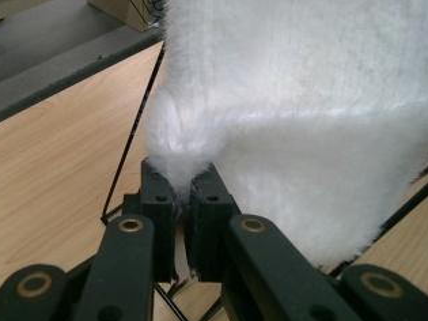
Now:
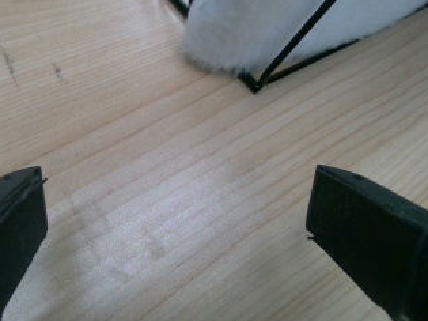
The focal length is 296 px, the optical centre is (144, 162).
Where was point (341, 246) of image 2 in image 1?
on the gripper
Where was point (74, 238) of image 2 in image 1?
out of view
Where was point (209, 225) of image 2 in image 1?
out of view
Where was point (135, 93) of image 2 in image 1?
out of view
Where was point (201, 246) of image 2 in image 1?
out of view
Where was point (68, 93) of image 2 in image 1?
out of view
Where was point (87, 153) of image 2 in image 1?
out of view
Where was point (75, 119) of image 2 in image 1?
out of view
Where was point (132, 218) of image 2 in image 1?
out of view
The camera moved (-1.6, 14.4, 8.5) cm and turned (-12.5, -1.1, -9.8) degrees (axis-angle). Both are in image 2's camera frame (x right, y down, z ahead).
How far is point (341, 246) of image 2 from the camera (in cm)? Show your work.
In image 1: it moves with the camera, so can't triangulate
Depth ≈ 8.1 cm
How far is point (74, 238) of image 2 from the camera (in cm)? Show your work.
In image 1: out of view, so can't triangulate
Depth ≈ 11.5 cm
